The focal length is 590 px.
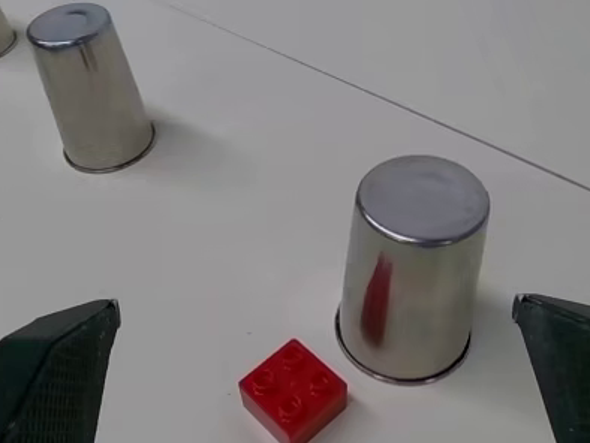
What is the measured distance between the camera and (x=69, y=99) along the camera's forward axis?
29.8 centimetres

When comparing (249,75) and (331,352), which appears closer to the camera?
(331,352)

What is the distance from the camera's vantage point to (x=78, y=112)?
11.92 inches

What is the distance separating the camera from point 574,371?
0.09 meters

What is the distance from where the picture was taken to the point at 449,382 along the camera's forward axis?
0.22m

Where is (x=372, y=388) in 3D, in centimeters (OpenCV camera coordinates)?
(2.9, 6.4, 22.4)

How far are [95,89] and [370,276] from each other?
7.05 inches

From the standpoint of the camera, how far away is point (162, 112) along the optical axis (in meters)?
0.36

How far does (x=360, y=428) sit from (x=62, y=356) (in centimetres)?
16.1

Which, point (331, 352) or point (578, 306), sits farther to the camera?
point (331, 352)

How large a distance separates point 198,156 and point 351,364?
155mm

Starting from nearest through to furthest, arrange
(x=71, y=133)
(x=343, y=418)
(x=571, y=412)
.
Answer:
1. (x=571, y=412)
2. (x=343, y=418)
3. (x=71, y=133)

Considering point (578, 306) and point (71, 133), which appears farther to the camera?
point (71, 133)

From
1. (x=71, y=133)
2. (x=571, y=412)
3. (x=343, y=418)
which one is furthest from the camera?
(x=71, y=133)

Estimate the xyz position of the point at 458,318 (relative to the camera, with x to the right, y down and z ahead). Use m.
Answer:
(0.059, 0.035, 0.213)

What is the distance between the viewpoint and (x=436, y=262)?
7.59 inches

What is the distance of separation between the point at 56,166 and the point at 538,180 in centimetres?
25.7

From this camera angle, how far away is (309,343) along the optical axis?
0.24m

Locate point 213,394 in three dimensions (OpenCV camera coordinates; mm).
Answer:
(-32, 67, 224)

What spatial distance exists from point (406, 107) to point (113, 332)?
0.28m

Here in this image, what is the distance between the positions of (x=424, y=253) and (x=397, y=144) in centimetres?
14.3

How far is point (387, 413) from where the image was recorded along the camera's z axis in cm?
21.6

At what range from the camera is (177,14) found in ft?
1.46
